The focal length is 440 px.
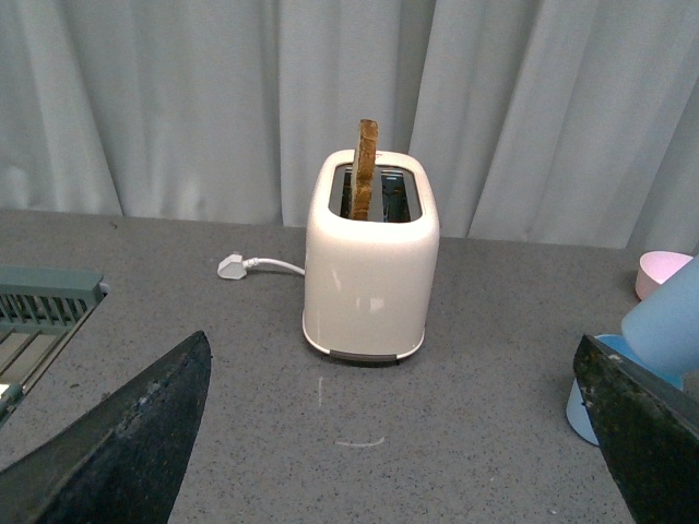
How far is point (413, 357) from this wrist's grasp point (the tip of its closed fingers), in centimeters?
40.4

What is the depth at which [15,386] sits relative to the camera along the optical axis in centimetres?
43.8

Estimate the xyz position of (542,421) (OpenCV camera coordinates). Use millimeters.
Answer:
(191, 151, 427)

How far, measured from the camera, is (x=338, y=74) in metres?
0.584

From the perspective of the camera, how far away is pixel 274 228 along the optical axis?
728 mm

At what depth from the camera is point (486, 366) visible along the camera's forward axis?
48.7 cm

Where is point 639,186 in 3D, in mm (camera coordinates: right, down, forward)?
(443, -126, 659)

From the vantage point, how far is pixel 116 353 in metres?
0.478

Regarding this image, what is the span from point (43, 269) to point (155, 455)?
0.643 m

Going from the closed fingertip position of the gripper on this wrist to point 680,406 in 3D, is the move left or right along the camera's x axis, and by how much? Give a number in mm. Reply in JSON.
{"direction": "right", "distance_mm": 47}

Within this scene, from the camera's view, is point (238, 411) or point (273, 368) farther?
point (273, 368)

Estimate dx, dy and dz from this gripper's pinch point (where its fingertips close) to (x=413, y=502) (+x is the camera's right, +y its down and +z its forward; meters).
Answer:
(0.043, 0.174, 0.253)

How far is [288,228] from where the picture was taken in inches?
28.70

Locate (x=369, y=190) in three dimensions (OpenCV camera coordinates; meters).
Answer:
(0.019, -0.070, 0.391)

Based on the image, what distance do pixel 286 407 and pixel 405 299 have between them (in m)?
0.158

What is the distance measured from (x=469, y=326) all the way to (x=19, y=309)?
60.0cm

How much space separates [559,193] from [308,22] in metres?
0.445

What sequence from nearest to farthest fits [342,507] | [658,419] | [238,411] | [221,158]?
[658,419], [342,507], [238,411], [221,158]

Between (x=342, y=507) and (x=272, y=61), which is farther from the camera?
(x=272, y=61)

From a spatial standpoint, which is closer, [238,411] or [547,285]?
[238,411]

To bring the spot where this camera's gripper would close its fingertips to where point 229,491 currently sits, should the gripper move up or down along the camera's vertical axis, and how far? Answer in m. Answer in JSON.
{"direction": "down", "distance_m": 0.165}

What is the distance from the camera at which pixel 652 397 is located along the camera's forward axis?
0.076 meters

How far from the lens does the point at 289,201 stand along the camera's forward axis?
699 millimetres

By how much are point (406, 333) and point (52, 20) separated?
1.992 feet

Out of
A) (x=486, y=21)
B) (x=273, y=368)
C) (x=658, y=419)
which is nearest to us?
(x=658, y=419)

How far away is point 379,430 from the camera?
41.0 centimetres

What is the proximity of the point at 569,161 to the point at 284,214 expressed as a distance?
1.460 feet
